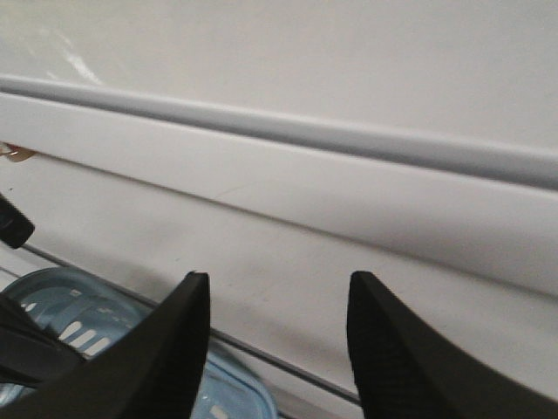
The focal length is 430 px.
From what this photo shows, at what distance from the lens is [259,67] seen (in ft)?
0.549

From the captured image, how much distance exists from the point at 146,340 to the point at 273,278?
0.381 meters

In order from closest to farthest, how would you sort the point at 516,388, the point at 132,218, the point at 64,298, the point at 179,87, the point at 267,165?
the point at 516,388 < the point at 267,165 < the point at 179,87 < the point at 64,298 < the point at 132,218

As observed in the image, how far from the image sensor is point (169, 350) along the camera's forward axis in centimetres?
8.2

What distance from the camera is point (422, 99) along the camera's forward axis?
0.441 feet

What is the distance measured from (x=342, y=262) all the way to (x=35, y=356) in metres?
0.287

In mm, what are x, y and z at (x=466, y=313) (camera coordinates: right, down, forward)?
(167, 105, 387)

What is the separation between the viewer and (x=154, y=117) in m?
0.173

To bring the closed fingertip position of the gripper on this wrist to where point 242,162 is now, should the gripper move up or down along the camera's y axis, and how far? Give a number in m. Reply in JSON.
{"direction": "up", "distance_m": 0.042}

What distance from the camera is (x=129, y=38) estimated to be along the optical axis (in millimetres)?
212

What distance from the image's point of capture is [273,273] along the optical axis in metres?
0.461

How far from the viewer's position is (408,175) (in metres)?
0.120

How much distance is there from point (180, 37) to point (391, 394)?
17.4 centimetres

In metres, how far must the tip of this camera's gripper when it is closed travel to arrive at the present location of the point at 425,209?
0.049

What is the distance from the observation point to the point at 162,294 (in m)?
0.478

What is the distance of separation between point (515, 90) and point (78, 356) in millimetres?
268

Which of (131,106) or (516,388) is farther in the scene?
(131,106)

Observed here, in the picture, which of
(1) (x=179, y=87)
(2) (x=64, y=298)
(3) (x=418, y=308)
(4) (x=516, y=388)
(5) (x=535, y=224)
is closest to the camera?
(4) (x=516, y=388)

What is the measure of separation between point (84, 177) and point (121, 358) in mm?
636

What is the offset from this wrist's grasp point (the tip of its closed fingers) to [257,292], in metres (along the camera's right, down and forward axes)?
(-0.023, 0.071, 0.330)

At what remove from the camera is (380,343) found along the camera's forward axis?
0.301 ft

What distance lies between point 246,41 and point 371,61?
0.058 m

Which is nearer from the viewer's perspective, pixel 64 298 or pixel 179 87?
pixel 179 87

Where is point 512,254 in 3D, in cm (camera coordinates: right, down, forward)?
(6.2, 1.5, 11.5)

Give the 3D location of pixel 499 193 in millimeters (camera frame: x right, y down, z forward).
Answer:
(55, -1, 110)

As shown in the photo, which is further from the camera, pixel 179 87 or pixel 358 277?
pixel 179 87

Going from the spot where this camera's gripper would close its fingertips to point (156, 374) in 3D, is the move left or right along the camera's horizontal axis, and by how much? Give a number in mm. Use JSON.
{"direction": "left", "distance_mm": 21}
